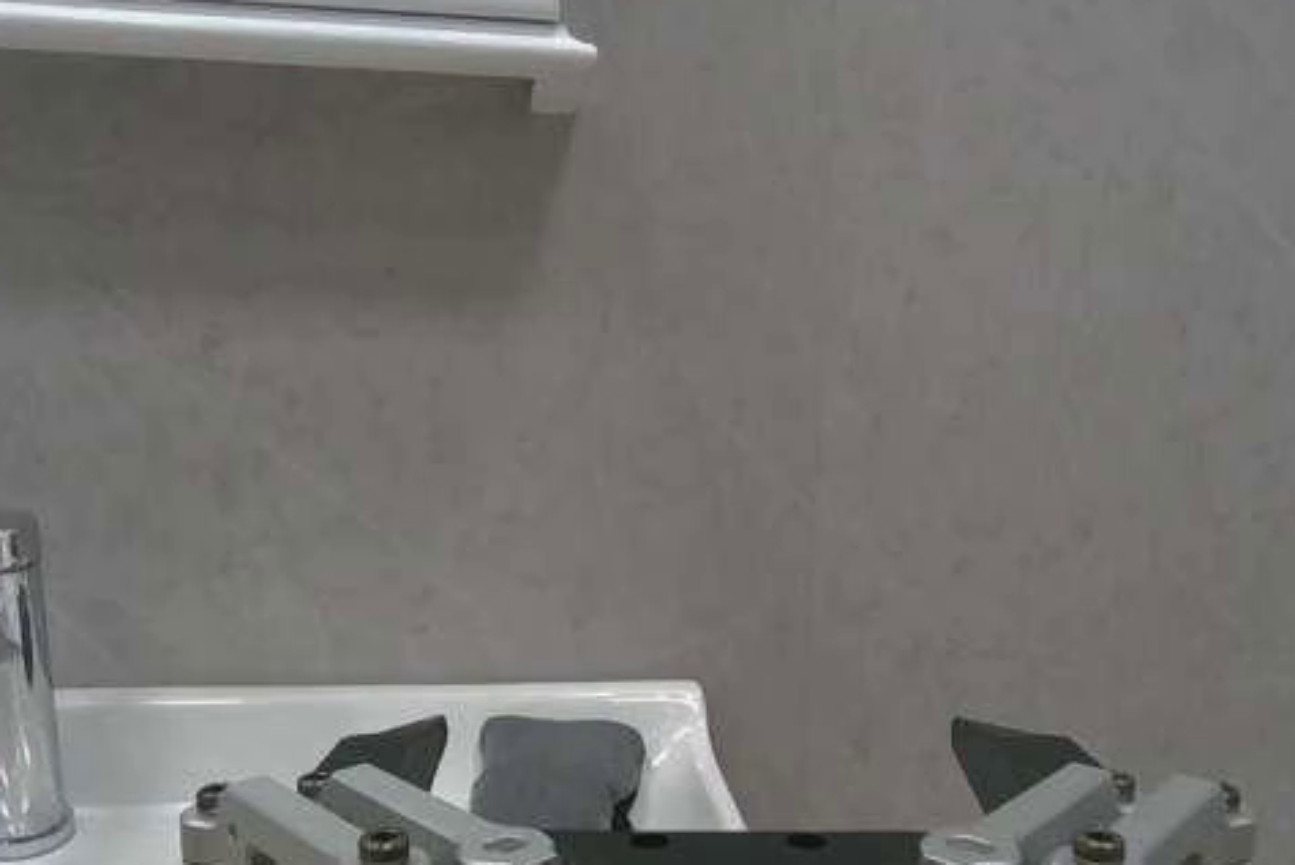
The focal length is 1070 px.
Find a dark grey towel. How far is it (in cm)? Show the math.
Position in the image: (549, 773)
Edges: (484, 771), (639, 777)
Size in the image = √((639 − 484)² + (777 − 771)²) = 155 px
True size ≈ 9.1 cm
Distance = focal length × true size / size in the image = 1070 × 9.1 / 155 = 62.8 cm
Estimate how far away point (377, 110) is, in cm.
64.0
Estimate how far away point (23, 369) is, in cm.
63.2
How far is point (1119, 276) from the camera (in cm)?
72.4
